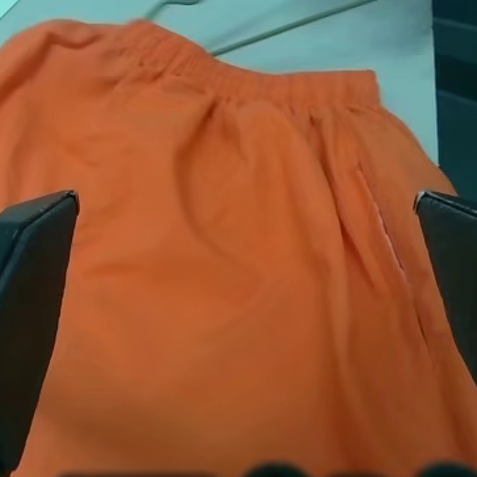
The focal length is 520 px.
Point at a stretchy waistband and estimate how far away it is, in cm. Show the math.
Location: (153, 49)
Edges: (114, 43), (378, 102)
Apparent size = sqrt((378 - 114)^2 + (102 - 43)^2) = 271 px
Real size: about 19.5 cm
Depth = focal length * real size / apparent size = 520 * 19.5 / 271 = 37.4 cm
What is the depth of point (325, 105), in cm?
33.4
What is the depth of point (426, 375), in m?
0.218
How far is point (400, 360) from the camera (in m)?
0.224
